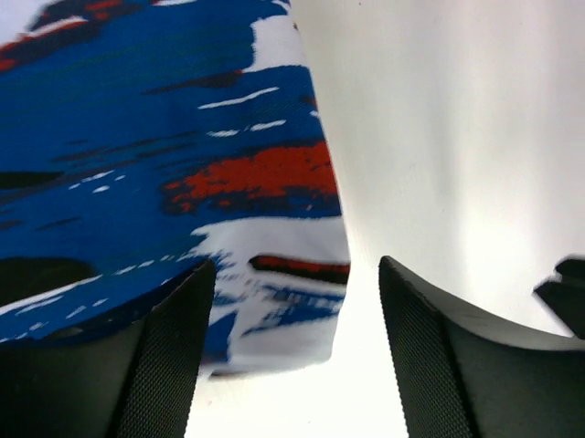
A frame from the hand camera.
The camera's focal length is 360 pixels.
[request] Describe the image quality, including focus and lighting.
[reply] The image is bright but somewhat blurry, with the pale background looking washed out.
[request] Find the real distance, not the image one, between the spot at x=164, y=137 and point x=428, y=116. Answer in cm. Return JSON.
[reply] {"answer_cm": 20.6}
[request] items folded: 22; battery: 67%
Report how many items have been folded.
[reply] 22 items have been folded.
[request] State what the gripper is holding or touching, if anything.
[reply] The gripper's fingers are open and don't clearly hold anything, though the left one overlaps the patterned fabric in view.
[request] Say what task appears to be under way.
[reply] The gripper seems to be handling or reaching for a piece of patterned fabric on a pale surface.
